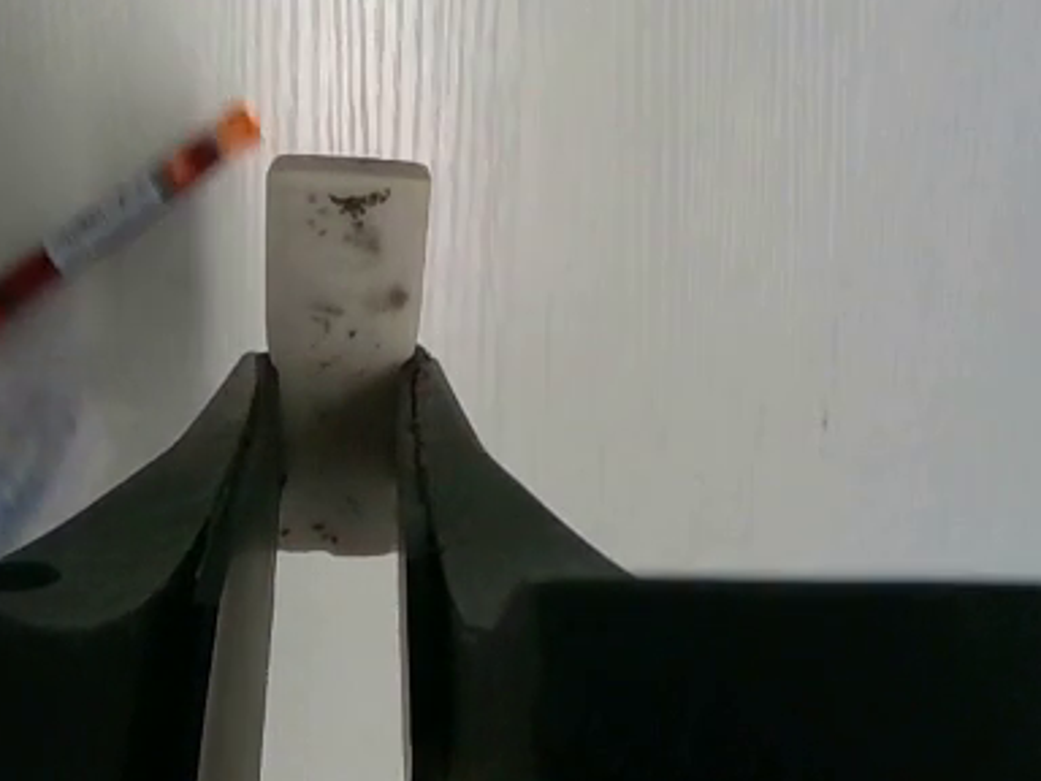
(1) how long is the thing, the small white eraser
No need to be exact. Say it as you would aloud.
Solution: five centimetres
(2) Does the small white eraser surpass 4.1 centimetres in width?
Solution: no
